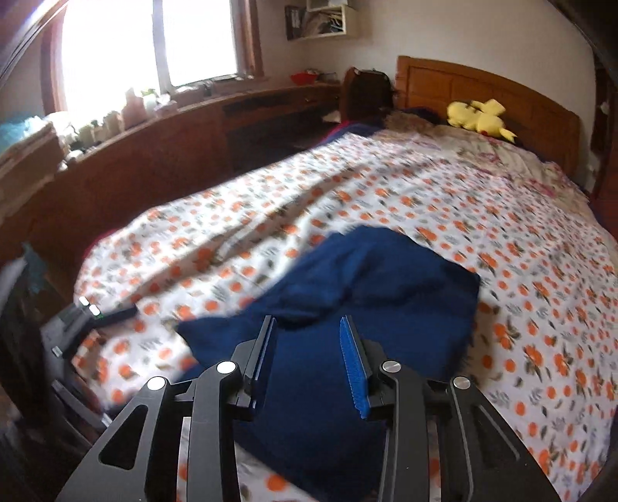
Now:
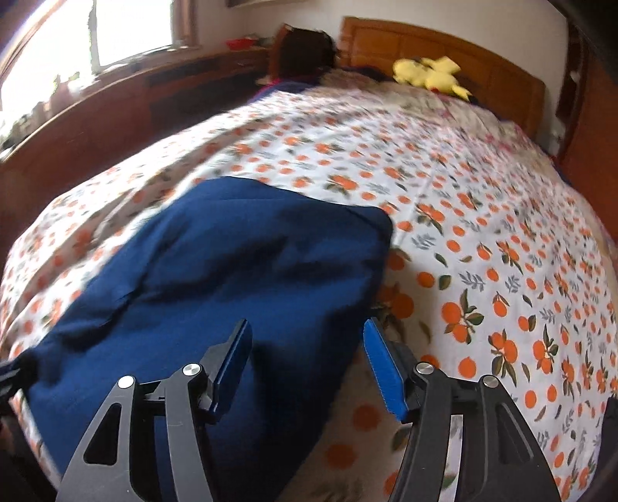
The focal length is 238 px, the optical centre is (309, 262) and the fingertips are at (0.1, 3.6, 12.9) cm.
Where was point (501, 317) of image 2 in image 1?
[533, 335]
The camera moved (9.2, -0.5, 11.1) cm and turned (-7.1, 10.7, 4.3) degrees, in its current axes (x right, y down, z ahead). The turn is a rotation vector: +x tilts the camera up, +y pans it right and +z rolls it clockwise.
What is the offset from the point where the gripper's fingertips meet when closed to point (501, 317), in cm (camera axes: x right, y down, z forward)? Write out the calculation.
Match in image 1: (533, 335)
Lens distortion: too large to triangulate
Estimated depth ≈ 19.4 cm
Right of the camera ≈ 21.3 cm
Down from the camera ≈ 6.1 cm
From the fingertips = (right, down, depth) - fingertips = (21.3, 6.1, 19.4) - (0.1, 3.6, 12.9) = (21.2, 2.5, 6.5) cm
Is that point where the fingertips would close? no
